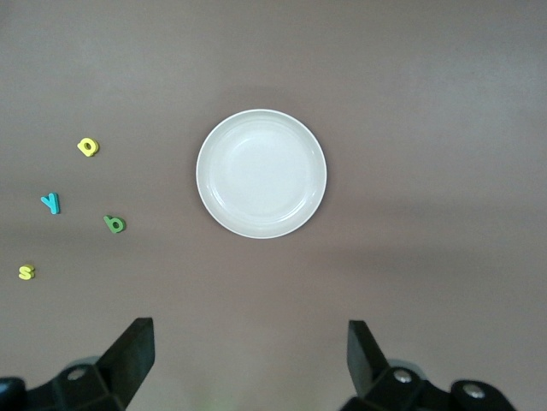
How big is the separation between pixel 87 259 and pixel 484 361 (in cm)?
73.5

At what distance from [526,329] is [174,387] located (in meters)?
0.66

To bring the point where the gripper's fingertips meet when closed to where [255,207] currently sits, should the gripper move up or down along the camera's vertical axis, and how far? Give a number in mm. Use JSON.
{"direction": "up", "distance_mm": 59}

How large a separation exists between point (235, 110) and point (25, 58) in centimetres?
32.0

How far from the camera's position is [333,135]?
1.676 feet

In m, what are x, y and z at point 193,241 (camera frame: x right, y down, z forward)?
(-0.138, 0.057, 0.555)

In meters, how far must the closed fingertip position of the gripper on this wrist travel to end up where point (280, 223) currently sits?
0.37

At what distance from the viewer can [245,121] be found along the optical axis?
1.625 feet

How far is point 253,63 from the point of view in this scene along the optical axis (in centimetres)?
48.7

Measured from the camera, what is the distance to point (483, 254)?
55.5cm

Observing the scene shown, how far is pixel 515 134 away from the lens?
0.51 m

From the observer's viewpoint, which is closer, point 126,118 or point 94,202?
point 126,118

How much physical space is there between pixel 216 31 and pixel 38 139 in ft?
1.07

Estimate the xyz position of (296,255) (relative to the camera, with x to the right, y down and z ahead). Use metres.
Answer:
(0.035, 0.082, 0.559)

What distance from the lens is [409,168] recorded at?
0.52 meters

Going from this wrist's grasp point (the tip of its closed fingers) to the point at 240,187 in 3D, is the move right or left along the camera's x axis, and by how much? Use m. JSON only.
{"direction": "left", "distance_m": 0.045}

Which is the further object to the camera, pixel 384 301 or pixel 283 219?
pixel 384 301

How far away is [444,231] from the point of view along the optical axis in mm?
546

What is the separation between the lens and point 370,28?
0.47 m

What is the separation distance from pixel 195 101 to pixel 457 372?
0.66 meters

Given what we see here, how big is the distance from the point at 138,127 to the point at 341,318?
1.530 feet

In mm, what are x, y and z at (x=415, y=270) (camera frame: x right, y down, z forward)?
(239, 108, 562)

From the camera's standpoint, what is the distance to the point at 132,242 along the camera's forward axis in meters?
0.56

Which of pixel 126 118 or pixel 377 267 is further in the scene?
pixel 377 267

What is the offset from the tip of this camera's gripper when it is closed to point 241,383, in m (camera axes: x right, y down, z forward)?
(-0.054, 0.274, 0.459)
